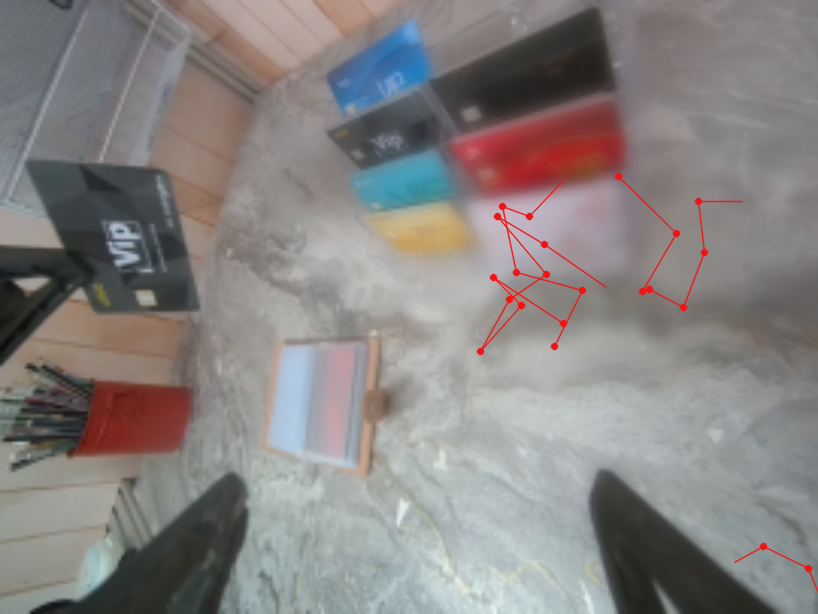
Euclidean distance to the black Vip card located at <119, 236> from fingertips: 188 millimeters
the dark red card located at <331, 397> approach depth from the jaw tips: 183 millimeters
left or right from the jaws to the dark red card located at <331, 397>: left
